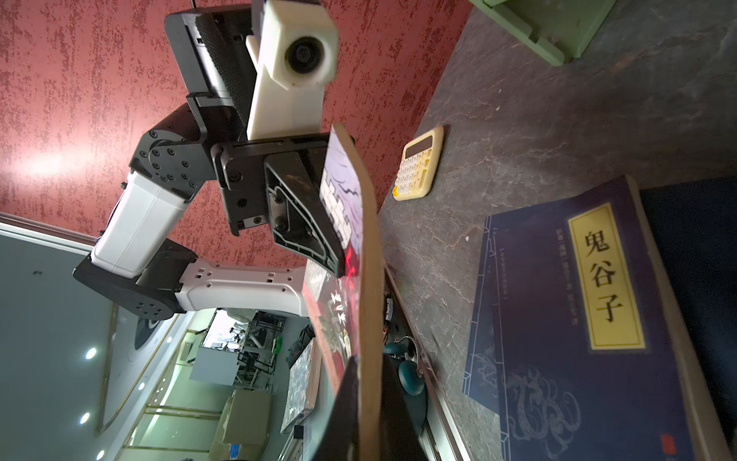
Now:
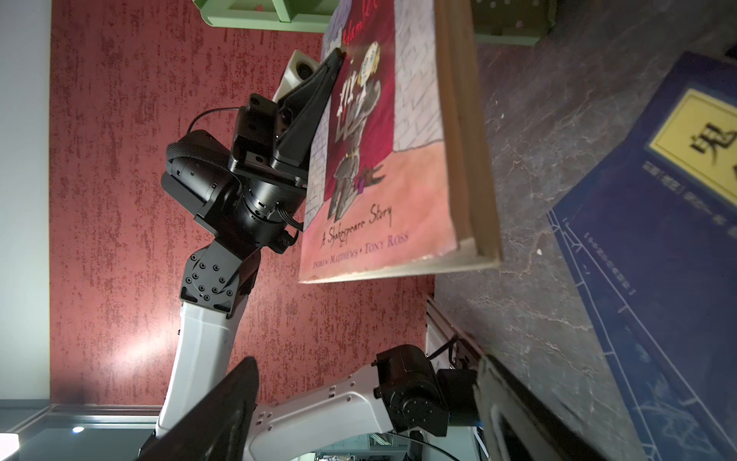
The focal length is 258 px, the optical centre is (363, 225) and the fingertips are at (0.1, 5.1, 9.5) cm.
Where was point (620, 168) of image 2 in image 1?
[544, 222]
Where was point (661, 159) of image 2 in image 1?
[568, 233]
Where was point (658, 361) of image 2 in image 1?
[496, 338]
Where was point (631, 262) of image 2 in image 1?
[515, 281]
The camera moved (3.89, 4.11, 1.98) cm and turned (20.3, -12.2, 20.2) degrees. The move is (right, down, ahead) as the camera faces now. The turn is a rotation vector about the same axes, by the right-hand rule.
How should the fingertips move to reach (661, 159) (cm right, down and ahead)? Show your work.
In image 1: (568, 233)
Lens distortion: small
Without the rotation = (568, 233) rotated by (-20.3, 12.2, -20.2) degrees = (689, 235)
Shift in y = 235 − 159 = 76 px
Pixels from centre = 235 − 225 = 10 px
Depth = (focal length × move down − pixels from centre × move ahead) ÷ shift = (258 × 4.11 − 10 × 1.98) ÷ 76 = (1060.38 − 19.8) ÷ 76 = 1040.58 ÷ 76 = 13.7 cm
Right of the camera ≈ 15.9 cm
Down from the camera ≈ -3.3 cm
From the fingertips = (right, down, depth) − fingertips = (15.9, -3.3, 13.7) − (0.1, 5.1, 9.5) = (15.8, -8.4, 4.2) cm
Is that point where the fingertips would close? no
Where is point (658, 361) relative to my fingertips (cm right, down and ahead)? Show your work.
In image 1: (496, 338)
Lens distortion: small, but non-square pixels can throw off triangulation
Depth by eye ≈ 15.0 cm
Right of the camera ≈ 17.1 cm
Down from the camera ≈ 7.4 cm
From the fingertips = (right, down, depth) − fingertips = (17.1, 7.4, 15.0) − (0.1, 5.1, 9.5) = (17.0, 2.3, 5.5) cm
Is that point where the fingertips would close? no
